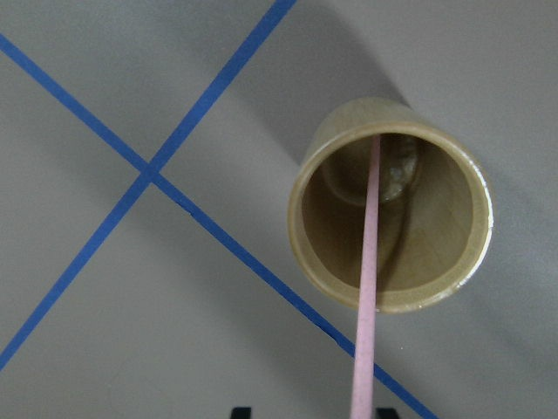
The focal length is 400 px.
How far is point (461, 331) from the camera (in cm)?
31.5
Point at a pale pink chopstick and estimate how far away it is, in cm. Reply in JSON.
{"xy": [361, 405], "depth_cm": 14.2}
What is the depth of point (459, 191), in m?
0.179
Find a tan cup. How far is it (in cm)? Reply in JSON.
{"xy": [434, 231], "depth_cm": 20.0}
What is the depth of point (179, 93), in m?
0.282
